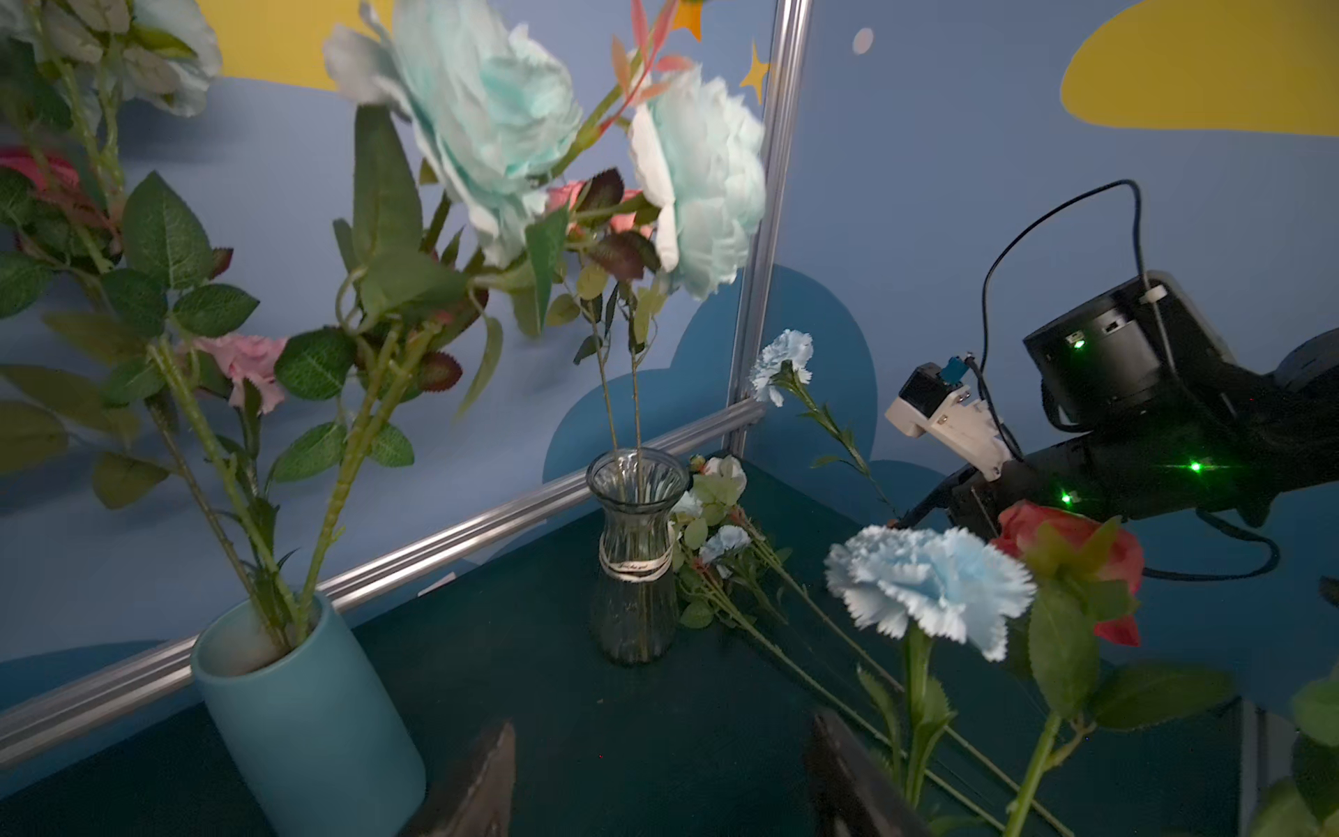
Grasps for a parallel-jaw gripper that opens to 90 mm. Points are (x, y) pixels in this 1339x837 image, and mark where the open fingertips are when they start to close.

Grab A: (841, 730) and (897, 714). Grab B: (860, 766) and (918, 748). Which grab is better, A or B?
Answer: A

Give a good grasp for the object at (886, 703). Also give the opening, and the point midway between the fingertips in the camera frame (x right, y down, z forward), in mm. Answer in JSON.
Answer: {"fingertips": [[843, 735], [905, 724]], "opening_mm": 52, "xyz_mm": [162, 201, 355]}

